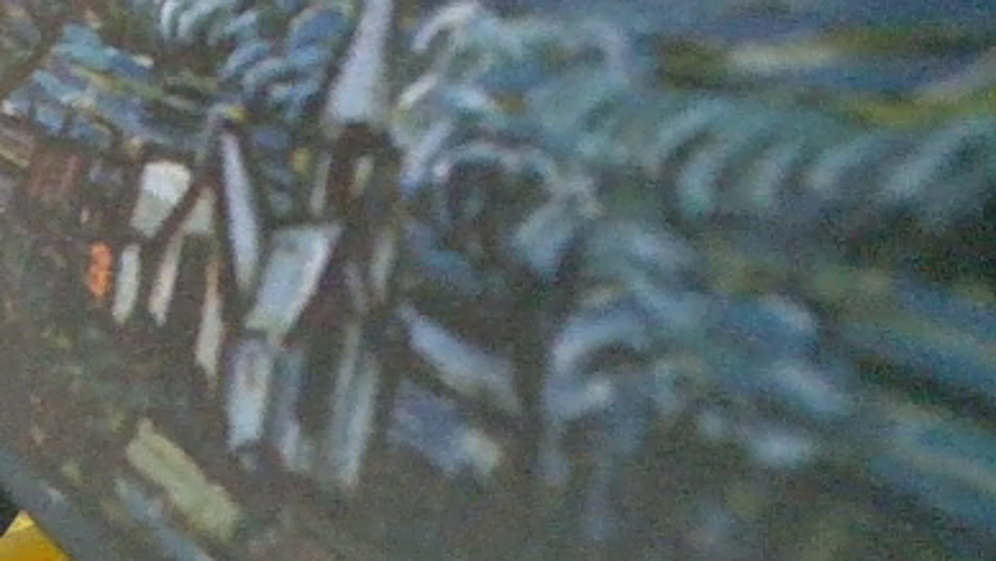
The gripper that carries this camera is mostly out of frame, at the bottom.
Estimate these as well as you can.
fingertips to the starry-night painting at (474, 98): 5.5 cm
